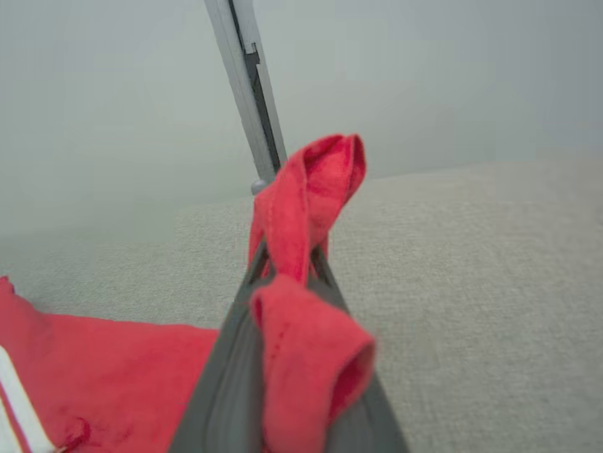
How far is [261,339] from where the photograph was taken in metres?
0.07

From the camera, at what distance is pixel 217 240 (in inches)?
12.06

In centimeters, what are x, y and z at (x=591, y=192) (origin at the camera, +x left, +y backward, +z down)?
(-25.2, -26.5, -2.9)

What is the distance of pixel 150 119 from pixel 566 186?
0.67 m

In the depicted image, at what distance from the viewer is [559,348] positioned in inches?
6.47

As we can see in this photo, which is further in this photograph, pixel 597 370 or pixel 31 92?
pixel 31 92

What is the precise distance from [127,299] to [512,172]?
38.6 cm

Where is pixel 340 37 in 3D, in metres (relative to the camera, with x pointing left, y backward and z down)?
(-0.066, -0.520, -0.322)

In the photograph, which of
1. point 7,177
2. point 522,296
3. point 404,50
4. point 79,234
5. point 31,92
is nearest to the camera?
point 522,296

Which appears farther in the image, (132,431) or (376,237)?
(376,237)

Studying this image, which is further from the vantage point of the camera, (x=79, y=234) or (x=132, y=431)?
(x=79, y=234)

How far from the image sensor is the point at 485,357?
6.60 inches

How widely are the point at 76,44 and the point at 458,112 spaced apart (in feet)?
2.35

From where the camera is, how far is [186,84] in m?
0.57

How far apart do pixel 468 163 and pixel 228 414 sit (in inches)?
27.35

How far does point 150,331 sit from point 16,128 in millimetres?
733

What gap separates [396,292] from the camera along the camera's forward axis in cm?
21.2

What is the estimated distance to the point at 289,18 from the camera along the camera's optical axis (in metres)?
0.51

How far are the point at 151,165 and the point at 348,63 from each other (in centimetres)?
46.2

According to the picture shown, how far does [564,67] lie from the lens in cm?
51.6

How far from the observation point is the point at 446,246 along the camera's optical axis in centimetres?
23.9

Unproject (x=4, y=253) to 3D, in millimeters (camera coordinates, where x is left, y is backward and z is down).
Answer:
(406, -398, 37)

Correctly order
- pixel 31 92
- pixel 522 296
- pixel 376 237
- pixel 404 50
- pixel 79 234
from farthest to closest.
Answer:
pixel 31 92 → pixel 404 50 → pixel 79 234 → pixel 376 237 → pixel 522 296
